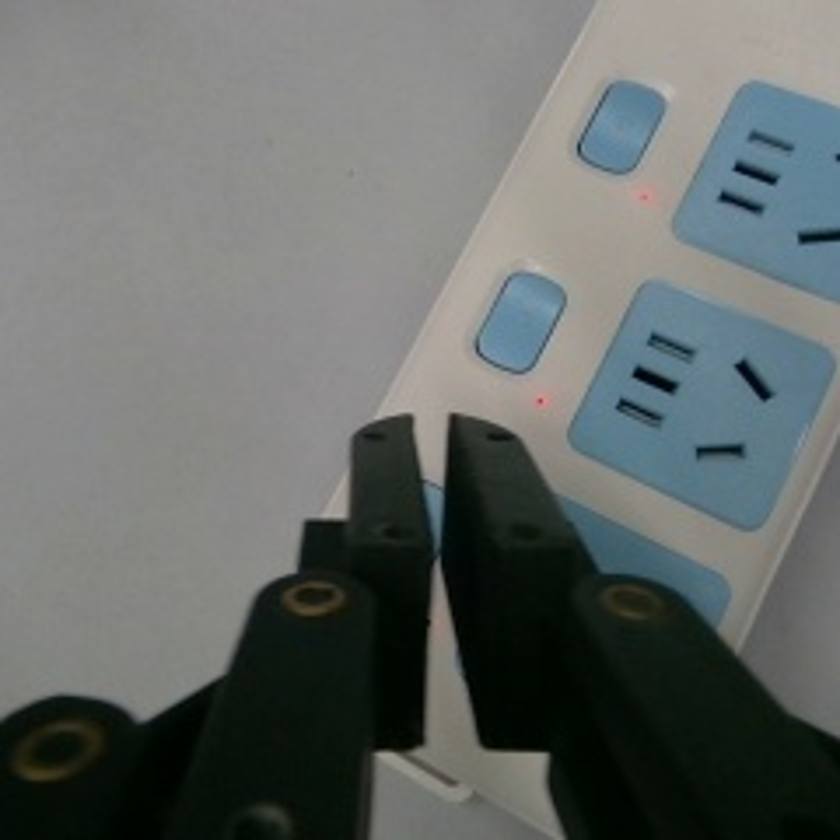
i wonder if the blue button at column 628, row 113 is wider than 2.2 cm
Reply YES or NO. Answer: NO
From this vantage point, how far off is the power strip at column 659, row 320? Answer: 13.1 cm.
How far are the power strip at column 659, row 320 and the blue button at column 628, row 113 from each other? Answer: The distance is about 4.1 cm.
